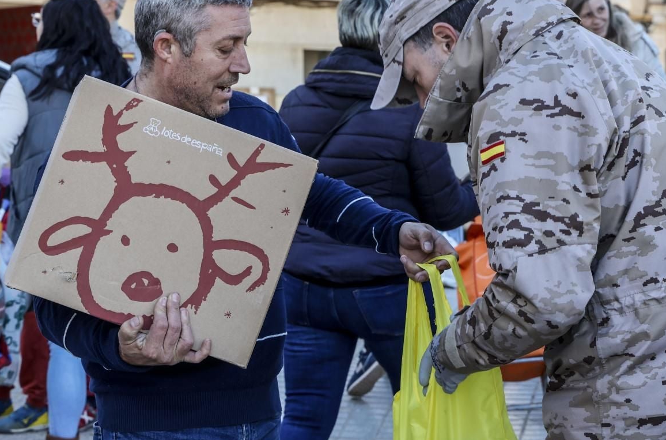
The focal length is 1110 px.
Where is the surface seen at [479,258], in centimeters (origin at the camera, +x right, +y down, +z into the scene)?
(58, 15, 447)

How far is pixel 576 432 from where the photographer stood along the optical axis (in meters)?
2.13

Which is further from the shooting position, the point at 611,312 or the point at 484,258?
the point at 484,258

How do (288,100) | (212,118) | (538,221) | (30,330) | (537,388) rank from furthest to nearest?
1. (537,388)
2. (30,330)
3. (288,100)
4. (212,118)
5. (538,221)

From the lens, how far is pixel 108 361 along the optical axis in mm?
2164

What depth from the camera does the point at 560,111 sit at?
6.43 feet

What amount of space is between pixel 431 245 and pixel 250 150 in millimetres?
618

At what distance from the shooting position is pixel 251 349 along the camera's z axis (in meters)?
2.25

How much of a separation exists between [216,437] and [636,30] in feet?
14.3

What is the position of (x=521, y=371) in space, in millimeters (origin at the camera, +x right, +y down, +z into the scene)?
(861, 689, 5122)

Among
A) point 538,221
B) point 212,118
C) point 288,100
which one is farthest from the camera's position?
point 288,100

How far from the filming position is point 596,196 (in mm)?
1972

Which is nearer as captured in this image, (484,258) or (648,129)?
(648,129)

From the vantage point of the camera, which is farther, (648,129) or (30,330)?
(30,330)

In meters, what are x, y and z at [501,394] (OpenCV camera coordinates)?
(0.37, 0.39, 2.50)

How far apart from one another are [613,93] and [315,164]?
618 mm

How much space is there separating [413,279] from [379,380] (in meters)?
3.79

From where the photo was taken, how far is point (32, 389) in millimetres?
5394

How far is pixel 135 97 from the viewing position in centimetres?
211

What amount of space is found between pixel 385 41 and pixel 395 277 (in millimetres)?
1371

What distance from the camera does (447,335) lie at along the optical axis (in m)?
2.29

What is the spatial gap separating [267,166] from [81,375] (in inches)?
92.5

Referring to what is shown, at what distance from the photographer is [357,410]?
19.3 feet
